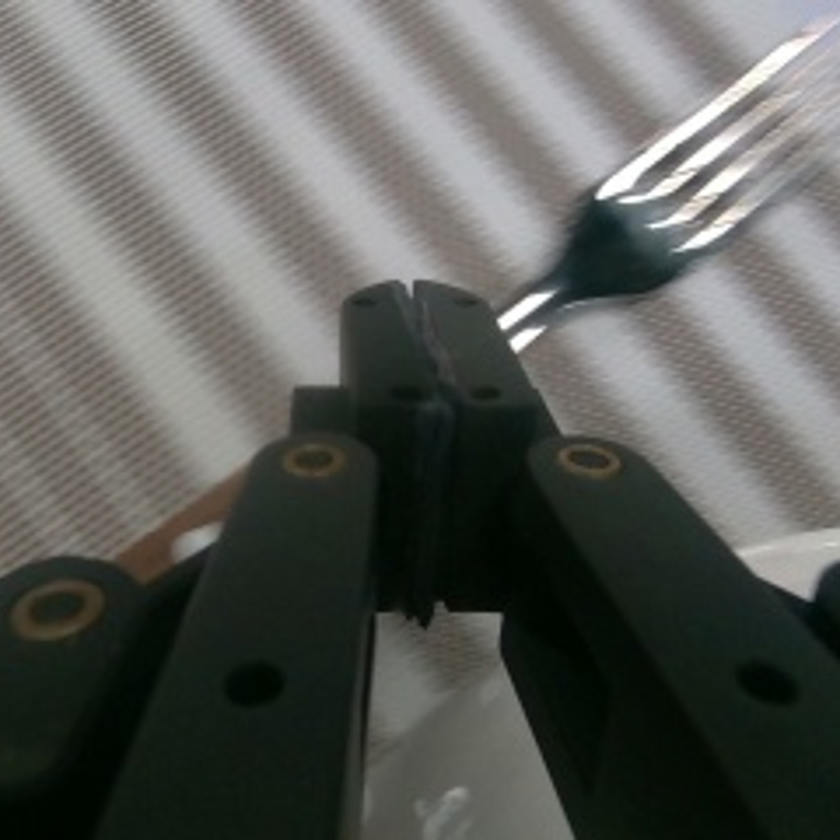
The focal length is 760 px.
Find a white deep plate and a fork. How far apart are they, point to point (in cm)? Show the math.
White deep plate: pixel (456, 785), depth ~ 9.8 cm
Fork: pixel (740, 152), depth ~ 14.7 cm
Difference across the image ~ 11.7 cm
Depth difference = 14.7 - 9.8 = 4.9 cm
Straight-line distance = sqrt(difference across the image**2 + depth difference**2) = sqrt(11.7**2 + 4.9**2) = 12.7 cm
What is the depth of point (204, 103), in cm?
14.5
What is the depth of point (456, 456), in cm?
8.5
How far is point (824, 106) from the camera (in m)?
0.151
